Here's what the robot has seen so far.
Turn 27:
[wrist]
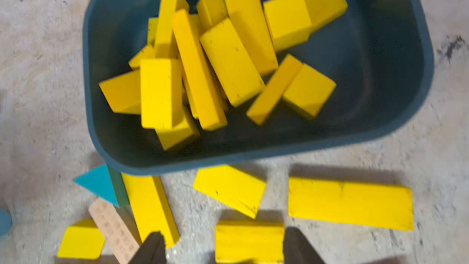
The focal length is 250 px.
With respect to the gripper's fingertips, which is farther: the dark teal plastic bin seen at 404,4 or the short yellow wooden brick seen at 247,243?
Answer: the dark teal plastic bin
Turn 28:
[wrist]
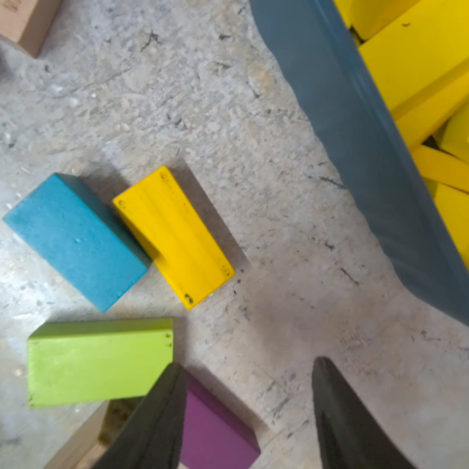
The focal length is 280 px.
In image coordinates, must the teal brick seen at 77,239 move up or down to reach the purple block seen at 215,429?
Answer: down
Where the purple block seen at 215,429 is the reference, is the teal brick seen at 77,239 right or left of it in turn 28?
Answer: left
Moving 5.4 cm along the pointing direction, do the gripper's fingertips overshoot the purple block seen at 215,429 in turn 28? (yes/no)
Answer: yes
